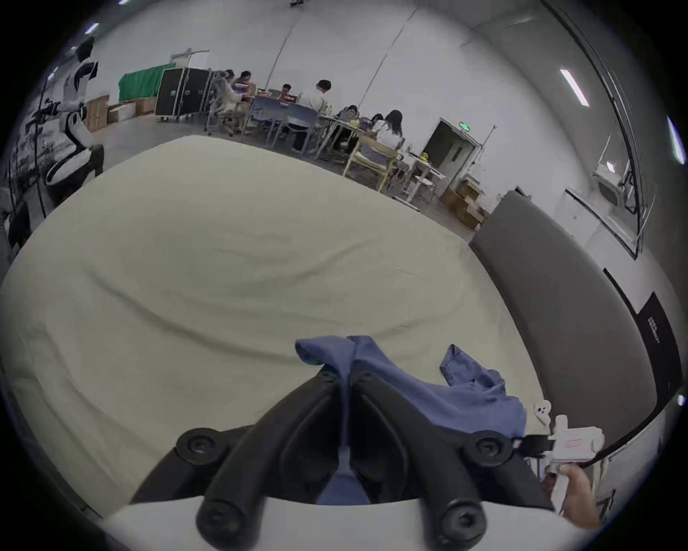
which one closer to camera, pixel (x=249, y=353) or pixel (x=213, y=221)?
1. pixel (x=213, y=221)
2. pixel (x=249, y=353)
2.
So how far away from us is pixel (x=485, y=199) in this picture?
1. 5459 mm
2. 2919 mm
1.
Pixel (x=307, y=108) closer than pixel (x=229, y=381)?
1. Yes
2. No
2.
